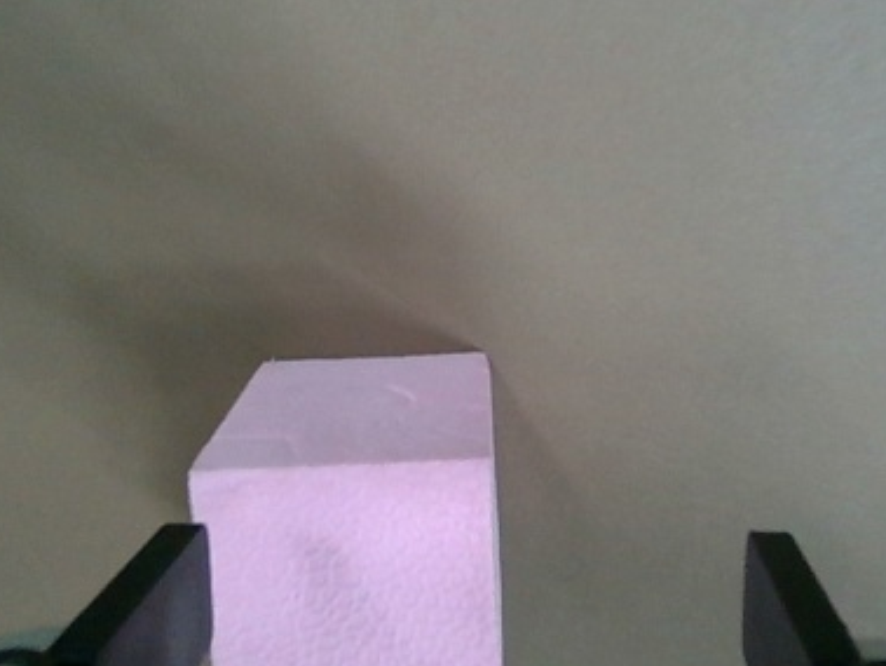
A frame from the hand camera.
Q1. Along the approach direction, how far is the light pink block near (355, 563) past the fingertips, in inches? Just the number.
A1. 0.5

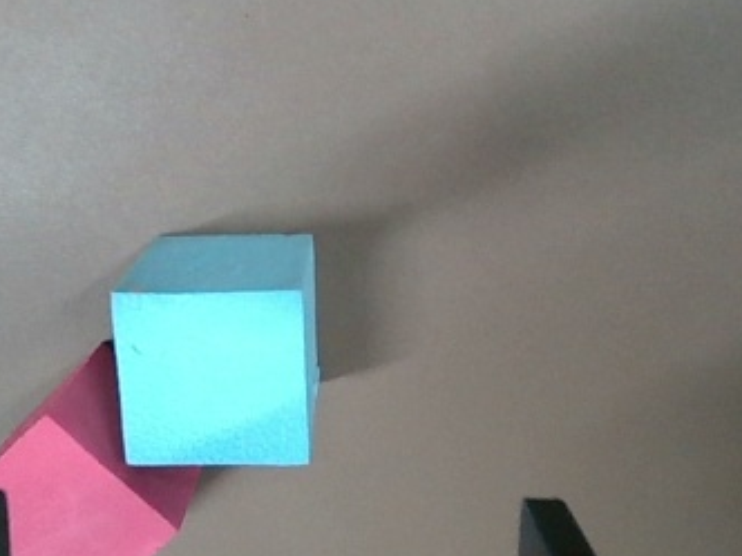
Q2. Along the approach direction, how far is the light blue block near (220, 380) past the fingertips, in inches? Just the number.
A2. 4.1

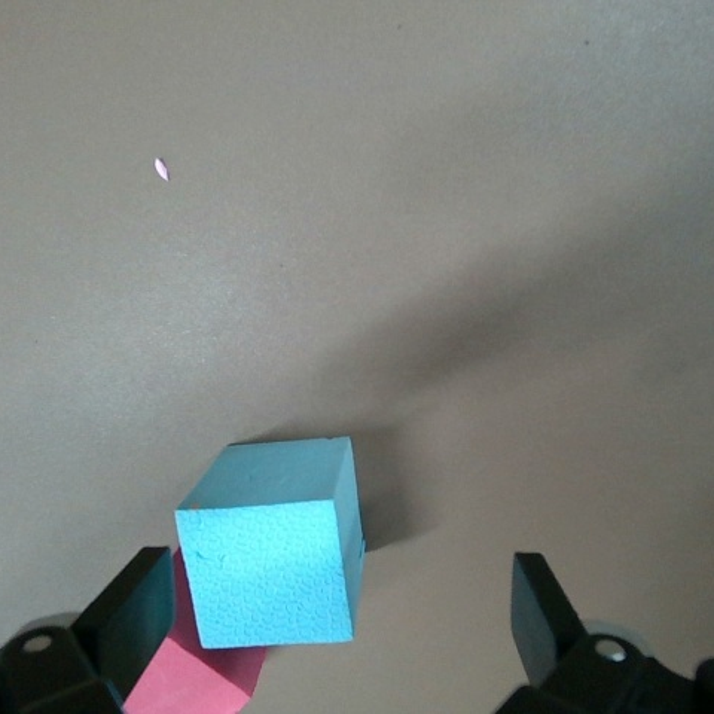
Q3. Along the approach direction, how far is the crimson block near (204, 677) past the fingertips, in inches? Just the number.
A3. 2.2

